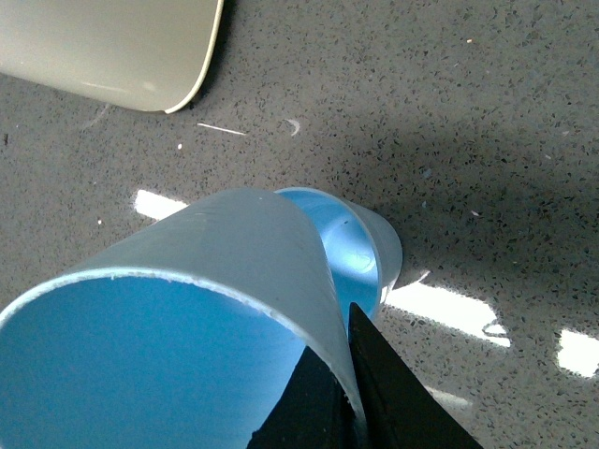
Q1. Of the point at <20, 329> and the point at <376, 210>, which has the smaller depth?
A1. The point at <20, 329>.

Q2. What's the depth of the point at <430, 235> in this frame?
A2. 21.3 cm.

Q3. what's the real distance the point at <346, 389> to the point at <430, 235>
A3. 16.0 cm.

